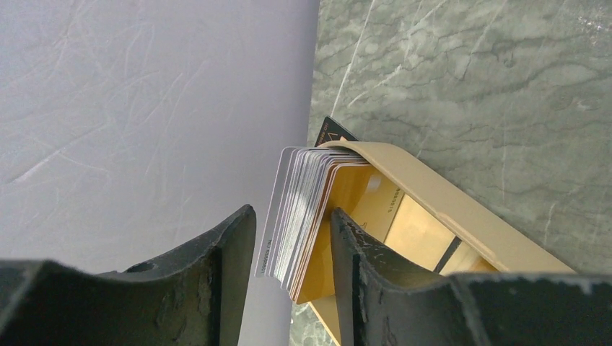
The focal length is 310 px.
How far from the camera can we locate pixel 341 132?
22.0 centimetres

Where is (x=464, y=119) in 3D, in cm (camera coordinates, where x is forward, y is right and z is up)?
(15.2, 7.8, 2.7)

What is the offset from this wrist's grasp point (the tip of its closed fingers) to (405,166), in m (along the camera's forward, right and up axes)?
(0.001, 0.054, 0.021)

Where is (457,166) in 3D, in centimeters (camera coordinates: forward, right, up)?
(15.6, 7.7, 0.4)

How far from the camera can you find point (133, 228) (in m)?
0.212

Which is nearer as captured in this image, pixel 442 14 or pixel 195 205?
pixel 442 14

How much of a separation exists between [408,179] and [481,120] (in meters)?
0.047

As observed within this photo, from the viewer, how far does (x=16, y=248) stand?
176 mm

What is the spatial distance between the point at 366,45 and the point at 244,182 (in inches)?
5.48

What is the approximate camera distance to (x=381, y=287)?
0.203 ft

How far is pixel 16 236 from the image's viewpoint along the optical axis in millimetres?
175

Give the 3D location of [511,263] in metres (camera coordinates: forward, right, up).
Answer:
(0.108, 0.072, -0.031)

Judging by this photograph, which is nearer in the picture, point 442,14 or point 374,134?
point 442,14

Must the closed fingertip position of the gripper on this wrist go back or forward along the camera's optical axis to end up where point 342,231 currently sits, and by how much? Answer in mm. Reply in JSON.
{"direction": "back", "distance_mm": 29}

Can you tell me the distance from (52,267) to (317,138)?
0.211 m

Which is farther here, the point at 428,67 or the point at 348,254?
the point at 428,67

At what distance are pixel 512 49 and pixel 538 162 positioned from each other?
0.050 metres

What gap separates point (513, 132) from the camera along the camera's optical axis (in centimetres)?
13.5

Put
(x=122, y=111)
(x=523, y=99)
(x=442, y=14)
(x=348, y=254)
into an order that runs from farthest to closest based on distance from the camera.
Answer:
(x=122, y=111)
(x=442, y=14)
(x=523, y=99)
(x=348, y=254)

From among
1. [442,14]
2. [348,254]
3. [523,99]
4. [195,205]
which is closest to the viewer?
[348,254]

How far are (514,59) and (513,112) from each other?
0.023 meters

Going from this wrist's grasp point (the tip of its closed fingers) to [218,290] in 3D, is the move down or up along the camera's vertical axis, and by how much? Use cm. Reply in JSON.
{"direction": "down", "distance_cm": 1.8}

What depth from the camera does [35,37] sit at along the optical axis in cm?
16.2

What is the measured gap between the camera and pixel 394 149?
16.8 cm

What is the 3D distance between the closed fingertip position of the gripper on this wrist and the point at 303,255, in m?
0.028

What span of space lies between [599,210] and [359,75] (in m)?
0.139

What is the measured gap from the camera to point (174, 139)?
0.215m
